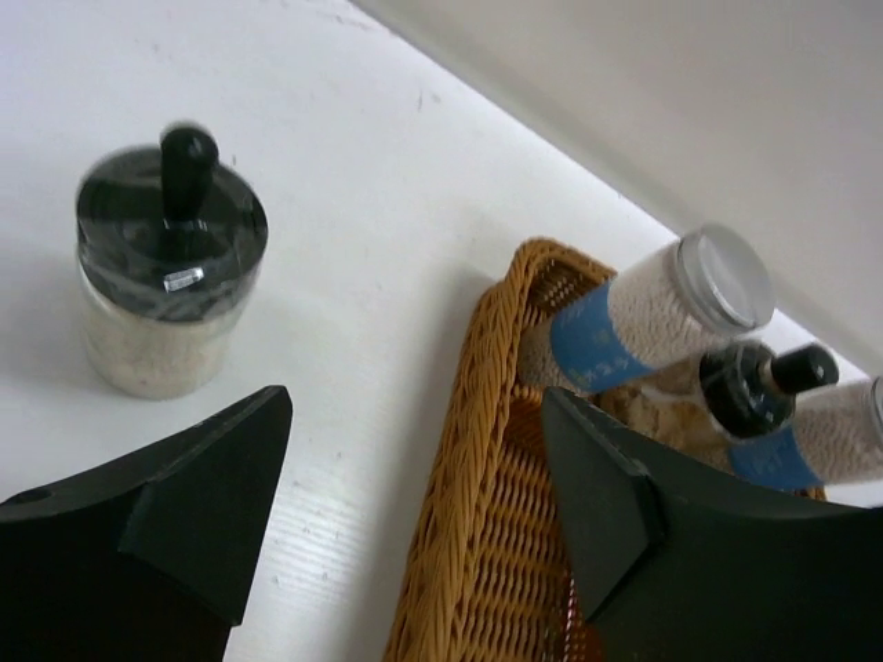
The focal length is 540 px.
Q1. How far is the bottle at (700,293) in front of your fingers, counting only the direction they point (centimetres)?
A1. 9.5cm

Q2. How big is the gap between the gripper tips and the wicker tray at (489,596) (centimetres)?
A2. 19.2cm

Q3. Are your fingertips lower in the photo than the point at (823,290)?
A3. Yes

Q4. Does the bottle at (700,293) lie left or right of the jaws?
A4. Right

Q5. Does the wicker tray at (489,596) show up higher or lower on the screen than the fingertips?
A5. Lower

